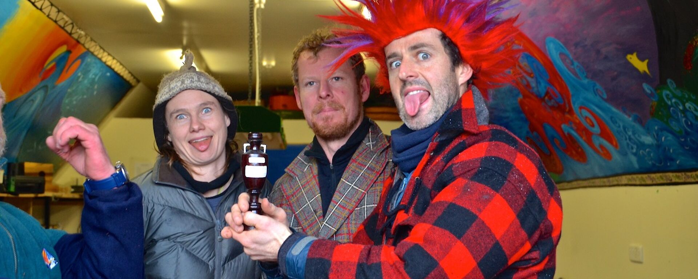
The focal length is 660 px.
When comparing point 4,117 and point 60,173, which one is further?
point 60,173

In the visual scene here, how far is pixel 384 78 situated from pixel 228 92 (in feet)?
25.4

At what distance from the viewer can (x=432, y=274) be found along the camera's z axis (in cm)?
153

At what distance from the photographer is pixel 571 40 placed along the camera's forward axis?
4.36 metres

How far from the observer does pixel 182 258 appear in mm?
2455

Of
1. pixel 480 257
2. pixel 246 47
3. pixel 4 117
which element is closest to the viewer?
pixel 480 257

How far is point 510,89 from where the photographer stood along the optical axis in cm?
573

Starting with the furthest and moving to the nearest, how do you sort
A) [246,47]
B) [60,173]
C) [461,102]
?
[60,173] → [246,47] → [461,102]

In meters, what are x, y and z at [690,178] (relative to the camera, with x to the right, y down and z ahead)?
(2.09, 0.24, 4.02)

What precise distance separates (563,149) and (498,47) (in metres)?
4.13

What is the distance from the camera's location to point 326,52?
2980mm

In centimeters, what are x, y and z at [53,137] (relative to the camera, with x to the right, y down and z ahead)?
(-87, 0, 193)

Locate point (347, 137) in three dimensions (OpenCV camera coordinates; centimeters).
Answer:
(-1, -1, 294)

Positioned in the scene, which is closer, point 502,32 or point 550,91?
point 502,32

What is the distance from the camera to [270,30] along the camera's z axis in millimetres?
6777

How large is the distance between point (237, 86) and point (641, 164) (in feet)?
21.1

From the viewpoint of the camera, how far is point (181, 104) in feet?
8.77

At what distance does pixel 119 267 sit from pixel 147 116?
883 centimetres

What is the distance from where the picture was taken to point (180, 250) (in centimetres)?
247

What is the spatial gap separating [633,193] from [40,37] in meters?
5.06

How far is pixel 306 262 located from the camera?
1670mm

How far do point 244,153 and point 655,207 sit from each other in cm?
353

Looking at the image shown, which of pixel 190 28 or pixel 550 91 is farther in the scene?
pixel 190 28
